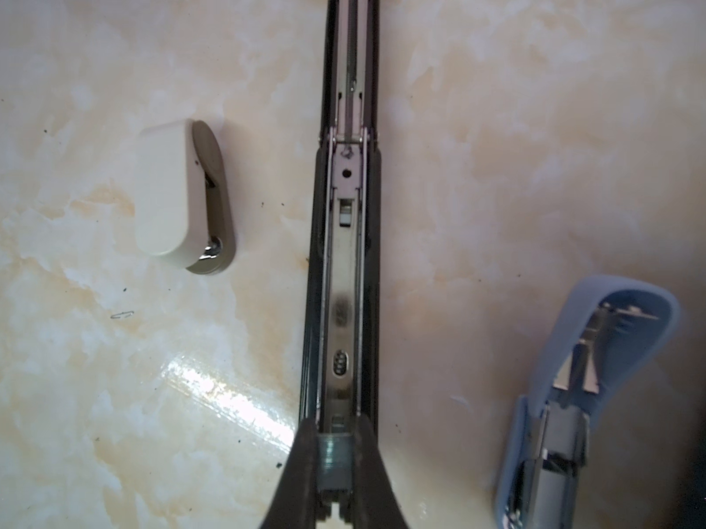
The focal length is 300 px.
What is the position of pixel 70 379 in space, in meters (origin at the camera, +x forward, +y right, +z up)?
(0.141, -0.145, -0.055)

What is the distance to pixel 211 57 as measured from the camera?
0.156 metres

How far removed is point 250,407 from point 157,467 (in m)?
0.054

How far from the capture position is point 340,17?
15.0cm

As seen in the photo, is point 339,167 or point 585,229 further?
point 585,229

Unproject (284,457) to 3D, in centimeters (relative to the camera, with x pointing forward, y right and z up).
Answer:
(13.8, -3.3, -8.6)

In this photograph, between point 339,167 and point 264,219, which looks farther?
point 264,219

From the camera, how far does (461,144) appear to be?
151 mm

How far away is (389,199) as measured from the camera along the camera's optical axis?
0.149 meters

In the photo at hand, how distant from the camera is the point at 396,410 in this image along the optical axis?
0.140 meters

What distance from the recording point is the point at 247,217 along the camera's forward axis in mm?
148

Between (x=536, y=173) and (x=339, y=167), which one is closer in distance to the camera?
(x=339, y=167)

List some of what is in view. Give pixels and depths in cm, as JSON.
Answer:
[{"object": "pale blue stapler", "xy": [575, 413], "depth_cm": 12.4}, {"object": "small white stapler", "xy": [180, 201], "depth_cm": 11.0}]

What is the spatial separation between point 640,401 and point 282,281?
169 mm

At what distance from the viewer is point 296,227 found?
0.148 metres

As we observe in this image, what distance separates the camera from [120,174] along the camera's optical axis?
15.1cm

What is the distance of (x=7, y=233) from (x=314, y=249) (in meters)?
0.174

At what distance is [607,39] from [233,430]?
256 mm
